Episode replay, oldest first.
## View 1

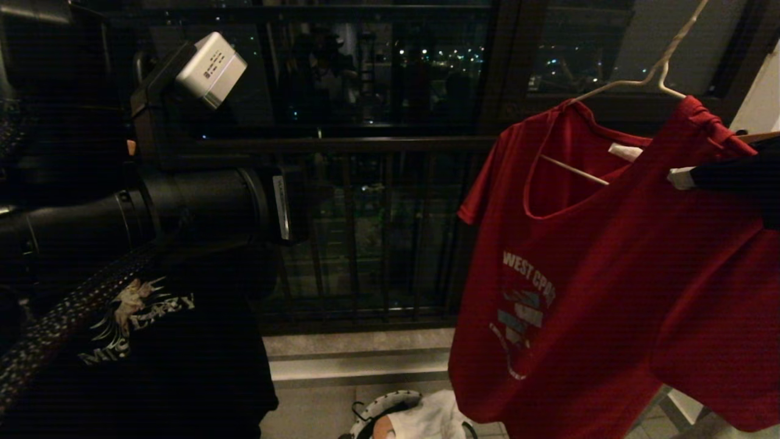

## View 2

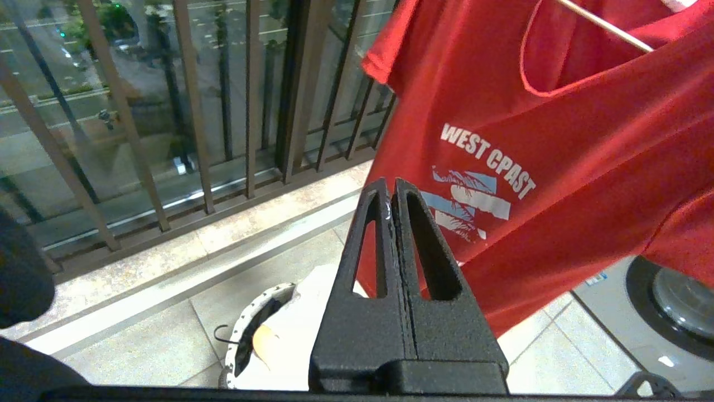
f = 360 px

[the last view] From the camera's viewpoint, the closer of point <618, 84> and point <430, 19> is point <618, 84>.
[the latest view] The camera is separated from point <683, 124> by 31.1 cm.
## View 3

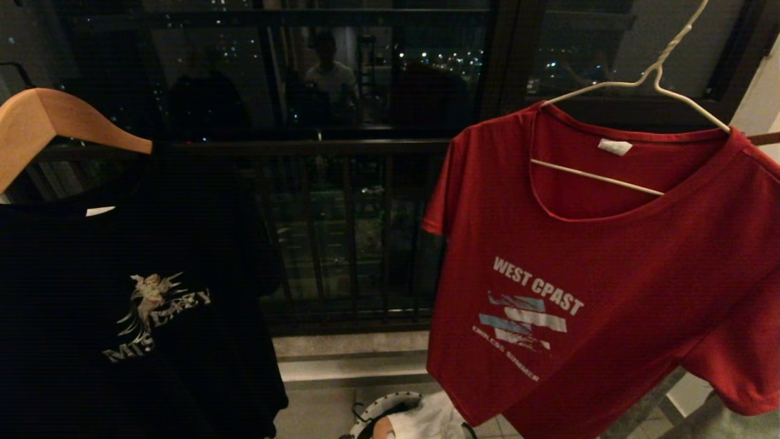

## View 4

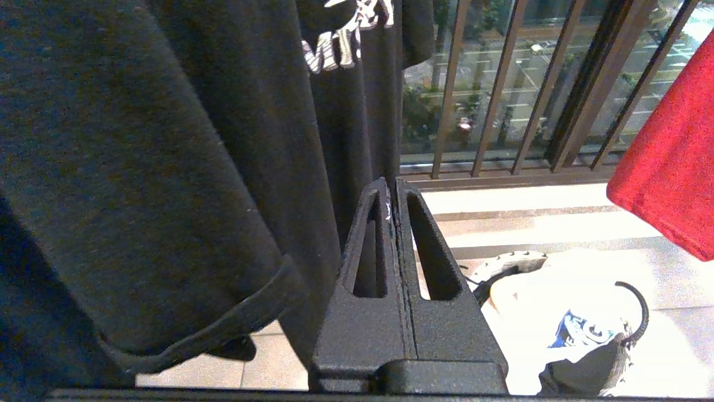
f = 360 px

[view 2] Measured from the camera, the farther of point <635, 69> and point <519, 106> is point <519, 106>.
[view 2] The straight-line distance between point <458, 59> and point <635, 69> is 16.5 cm.
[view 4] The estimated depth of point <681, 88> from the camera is 56.0 cm.
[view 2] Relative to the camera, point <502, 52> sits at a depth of 37.5 cm.
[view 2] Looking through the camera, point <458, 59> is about 40.9 cm away.
